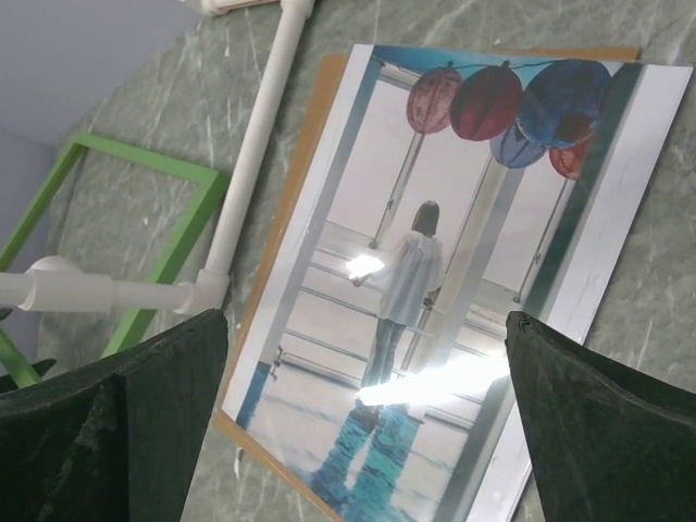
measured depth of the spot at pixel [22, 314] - 83 centimetres
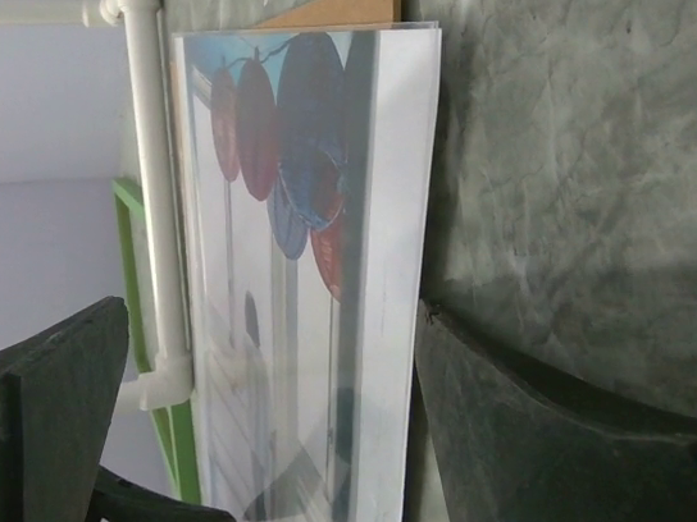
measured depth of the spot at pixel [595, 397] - 9 centimetres
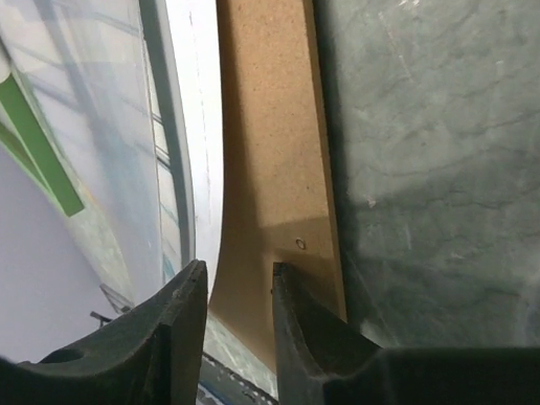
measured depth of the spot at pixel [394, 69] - 8 centimetres
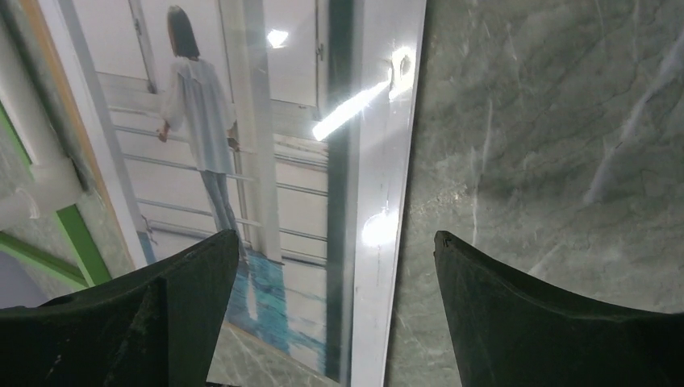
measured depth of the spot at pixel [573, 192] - 14 centimetres
